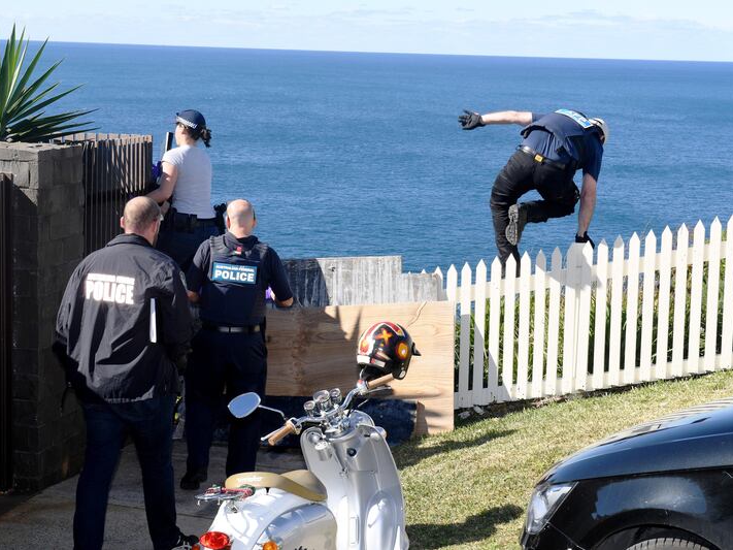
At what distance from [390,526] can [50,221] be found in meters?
4.08

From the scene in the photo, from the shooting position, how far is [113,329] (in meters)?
9.99

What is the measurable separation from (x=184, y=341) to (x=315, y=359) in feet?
16.2

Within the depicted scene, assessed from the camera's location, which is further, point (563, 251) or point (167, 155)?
point (563, 251)

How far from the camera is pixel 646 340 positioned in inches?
654

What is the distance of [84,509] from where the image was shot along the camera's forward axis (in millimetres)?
10063

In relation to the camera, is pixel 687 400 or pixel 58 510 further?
pixel 687 400

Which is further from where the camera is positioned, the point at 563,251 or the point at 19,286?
the point at 563,251

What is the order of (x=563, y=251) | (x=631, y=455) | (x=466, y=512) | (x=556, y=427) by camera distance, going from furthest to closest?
(x=563, y=251) → (x=556, y=427) → (x=466, y=512) → (x=631, y=455)

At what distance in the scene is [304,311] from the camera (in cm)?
1512

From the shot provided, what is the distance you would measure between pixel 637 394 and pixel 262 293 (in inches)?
174

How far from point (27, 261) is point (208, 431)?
1.64 metres

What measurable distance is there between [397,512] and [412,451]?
4931mm

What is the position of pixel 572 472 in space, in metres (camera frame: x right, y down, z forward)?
(0.89, 0.85, 8.58)

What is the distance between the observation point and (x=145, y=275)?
393 inches

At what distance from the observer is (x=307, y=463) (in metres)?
9.33

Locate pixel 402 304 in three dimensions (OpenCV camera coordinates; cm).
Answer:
(27, 23, 1514)

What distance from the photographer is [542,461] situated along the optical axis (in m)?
12.8

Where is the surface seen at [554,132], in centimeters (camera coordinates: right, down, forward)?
(157, -119, 1671)

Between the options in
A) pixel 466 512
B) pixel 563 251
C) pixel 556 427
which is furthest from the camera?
pixel 563 251

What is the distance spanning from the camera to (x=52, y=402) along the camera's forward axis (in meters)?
12.8

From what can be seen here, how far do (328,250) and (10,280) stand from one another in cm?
6678

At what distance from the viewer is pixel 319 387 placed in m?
15.2
